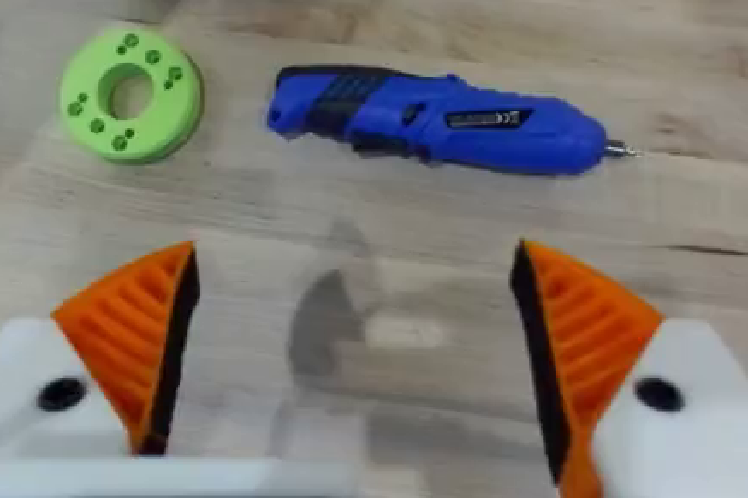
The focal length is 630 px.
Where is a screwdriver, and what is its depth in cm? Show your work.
Pixel: (440, 118)
Edges: (444, 163), (455, 75)
Span in the image = √((455 − 444)² + (163 − 75)²) = 89 px
Physical span ≈ 5.0 cm
Distance = focal length × physical span / span in the image = 630 × 5.0 / 89 = 35.4 cm
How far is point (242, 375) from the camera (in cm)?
39.7
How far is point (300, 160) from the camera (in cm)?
41.4
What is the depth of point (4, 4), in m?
0.440
